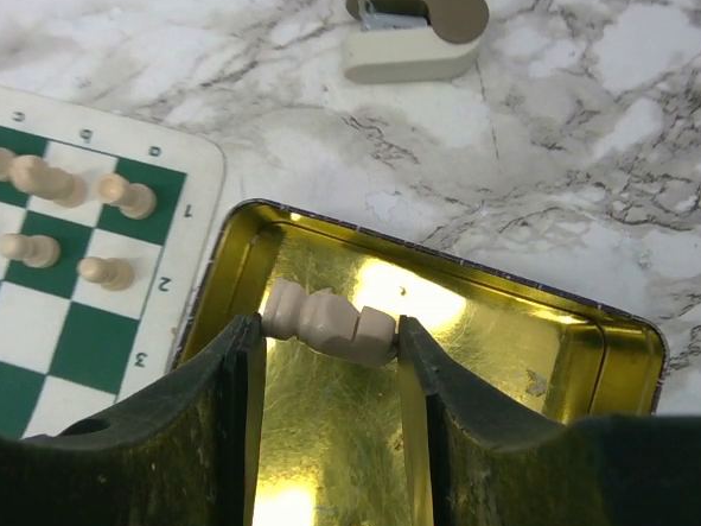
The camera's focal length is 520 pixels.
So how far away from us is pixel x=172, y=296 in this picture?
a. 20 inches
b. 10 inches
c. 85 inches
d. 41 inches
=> b
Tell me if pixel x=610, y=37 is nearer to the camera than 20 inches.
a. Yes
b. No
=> a
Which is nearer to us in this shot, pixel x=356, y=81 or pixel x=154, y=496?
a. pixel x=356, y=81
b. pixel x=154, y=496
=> b
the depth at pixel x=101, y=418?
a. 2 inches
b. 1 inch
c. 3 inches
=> c
